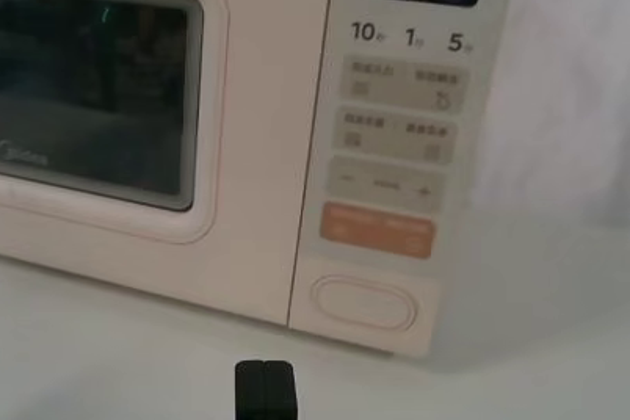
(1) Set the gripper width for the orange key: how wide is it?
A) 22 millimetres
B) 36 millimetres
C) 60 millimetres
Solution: A) 22 millimetres
